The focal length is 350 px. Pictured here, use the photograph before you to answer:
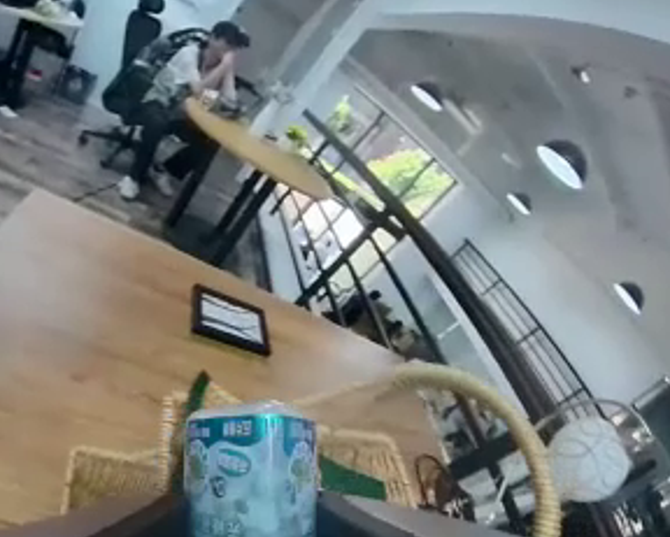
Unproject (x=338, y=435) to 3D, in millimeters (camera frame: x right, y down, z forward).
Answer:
(6, 120, 240)

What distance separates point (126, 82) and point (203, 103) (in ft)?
2.421

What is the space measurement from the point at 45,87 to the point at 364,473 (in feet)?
12.079

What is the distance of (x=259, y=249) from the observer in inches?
105.15

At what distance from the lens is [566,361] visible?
463.4 cm

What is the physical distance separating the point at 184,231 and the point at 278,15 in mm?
3087

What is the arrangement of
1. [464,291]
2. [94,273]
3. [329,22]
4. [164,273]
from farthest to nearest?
[329,22], [464,291], [164,273], [94,273]

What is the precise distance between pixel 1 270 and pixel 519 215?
6.331 meters

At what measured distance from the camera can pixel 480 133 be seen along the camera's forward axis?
17.267 feet

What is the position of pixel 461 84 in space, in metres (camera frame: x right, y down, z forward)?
(1.800, -2.527, 4.786)

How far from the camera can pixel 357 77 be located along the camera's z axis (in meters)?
4.857

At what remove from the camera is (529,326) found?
5.183 meters

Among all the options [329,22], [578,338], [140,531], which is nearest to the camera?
[140,531]

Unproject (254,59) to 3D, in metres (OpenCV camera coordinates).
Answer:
(-0.856, -2.562, 3.997)

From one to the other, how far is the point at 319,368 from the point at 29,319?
0.514 metres

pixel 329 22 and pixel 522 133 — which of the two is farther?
pixel 522 133

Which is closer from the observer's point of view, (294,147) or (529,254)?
(294,147)

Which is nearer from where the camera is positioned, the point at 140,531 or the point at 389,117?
the point at 140,531

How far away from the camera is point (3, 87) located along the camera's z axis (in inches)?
75.47

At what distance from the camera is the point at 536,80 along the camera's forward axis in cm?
385.3

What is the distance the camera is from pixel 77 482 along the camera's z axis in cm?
21.3

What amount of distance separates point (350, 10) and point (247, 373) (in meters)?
3.696

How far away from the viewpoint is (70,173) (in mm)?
1821
